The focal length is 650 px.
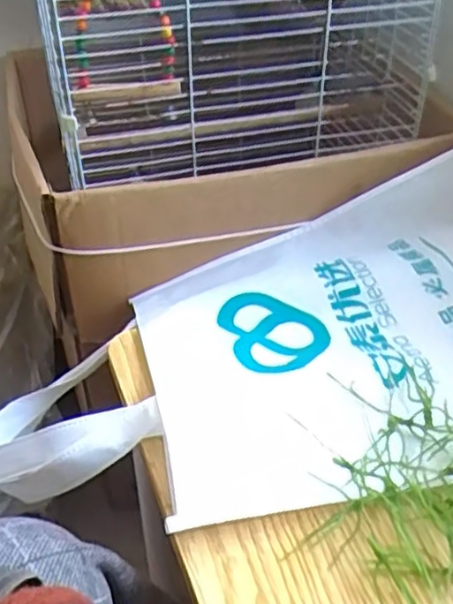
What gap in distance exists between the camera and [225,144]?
2.070ft

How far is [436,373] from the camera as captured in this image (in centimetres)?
46.2

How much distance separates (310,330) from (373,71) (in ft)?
0.997

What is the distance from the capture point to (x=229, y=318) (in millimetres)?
510

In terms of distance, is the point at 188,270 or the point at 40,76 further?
the point at 40,76

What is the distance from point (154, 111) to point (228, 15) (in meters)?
0.108

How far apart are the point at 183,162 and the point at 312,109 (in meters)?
0.139

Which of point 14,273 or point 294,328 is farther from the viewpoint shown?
point 14,273

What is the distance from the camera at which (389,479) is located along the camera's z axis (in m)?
0.379

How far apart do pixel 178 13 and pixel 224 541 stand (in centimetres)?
41.6

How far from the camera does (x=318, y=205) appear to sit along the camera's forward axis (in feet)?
2.021

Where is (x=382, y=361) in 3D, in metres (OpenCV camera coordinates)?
(0.111, 0.042, 0.466)

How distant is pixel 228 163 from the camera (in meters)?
0.639

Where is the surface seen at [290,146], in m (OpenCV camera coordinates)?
(0.065, -0.158, 0.655)

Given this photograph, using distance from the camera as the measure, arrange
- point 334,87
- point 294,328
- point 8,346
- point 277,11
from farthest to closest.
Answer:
point 8,346
point 334,87
point 277,11
point 294,328

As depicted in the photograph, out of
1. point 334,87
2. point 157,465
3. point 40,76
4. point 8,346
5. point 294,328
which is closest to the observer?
point 157,465

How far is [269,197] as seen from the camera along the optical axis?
595 millimetres

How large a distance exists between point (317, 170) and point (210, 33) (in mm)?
152

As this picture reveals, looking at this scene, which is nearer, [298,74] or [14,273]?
[298,74]

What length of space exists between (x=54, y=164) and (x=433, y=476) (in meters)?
0.690

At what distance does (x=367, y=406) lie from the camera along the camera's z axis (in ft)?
1.387

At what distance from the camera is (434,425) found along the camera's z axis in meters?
0.410

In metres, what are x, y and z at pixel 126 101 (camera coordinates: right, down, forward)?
(-0.091, -0.182, 0.589)
